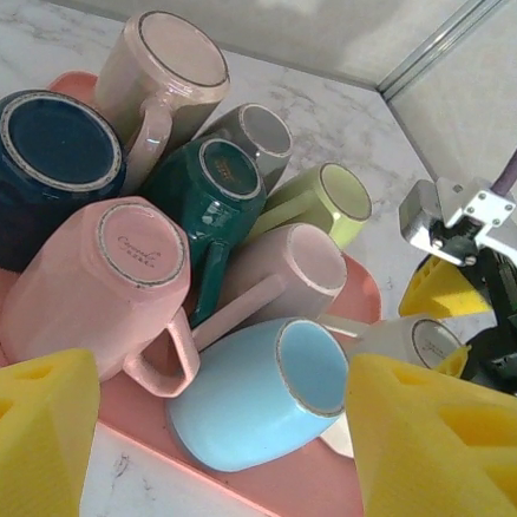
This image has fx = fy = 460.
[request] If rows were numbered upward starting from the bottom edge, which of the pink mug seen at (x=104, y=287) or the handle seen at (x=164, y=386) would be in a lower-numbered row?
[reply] The handle
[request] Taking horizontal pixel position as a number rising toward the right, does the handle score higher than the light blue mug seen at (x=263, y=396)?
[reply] No
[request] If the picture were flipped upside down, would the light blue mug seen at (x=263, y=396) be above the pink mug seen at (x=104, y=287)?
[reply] Yes
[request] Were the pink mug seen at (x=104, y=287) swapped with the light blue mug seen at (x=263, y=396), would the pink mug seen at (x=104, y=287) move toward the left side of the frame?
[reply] No
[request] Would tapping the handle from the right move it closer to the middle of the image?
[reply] No
